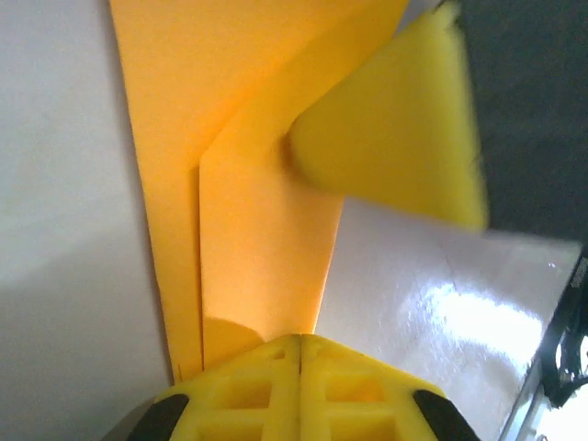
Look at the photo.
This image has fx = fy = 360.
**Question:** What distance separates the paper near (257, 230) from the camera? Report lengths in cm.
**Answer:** 8.2cm.

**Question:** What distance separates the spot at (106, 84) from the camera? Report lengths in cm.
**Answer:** 6.3cm.

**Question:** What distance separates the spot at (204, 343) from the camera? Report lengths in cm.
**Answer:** 7.7cm.

